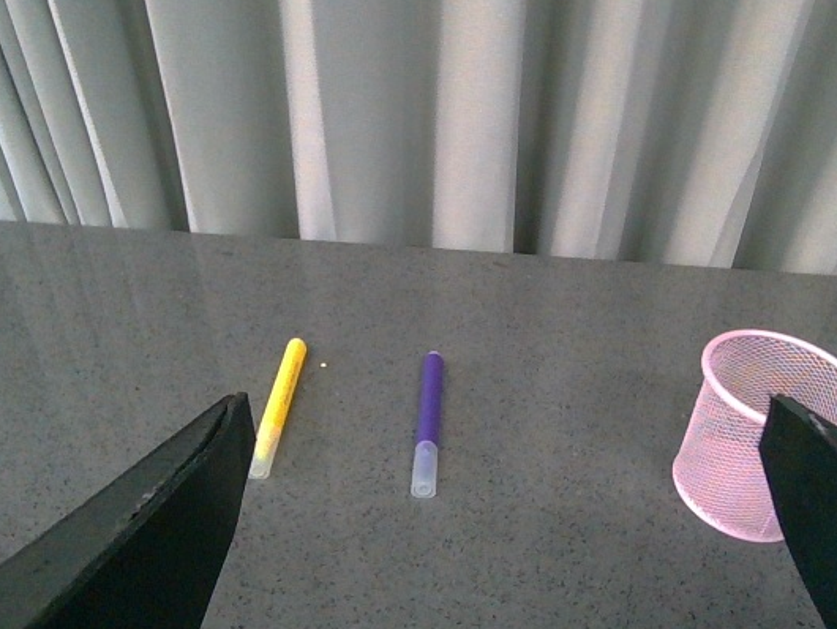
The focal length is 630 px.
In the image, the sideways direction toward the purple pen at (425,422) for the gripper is left.
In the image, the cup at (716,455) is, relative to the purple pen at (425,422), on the right.
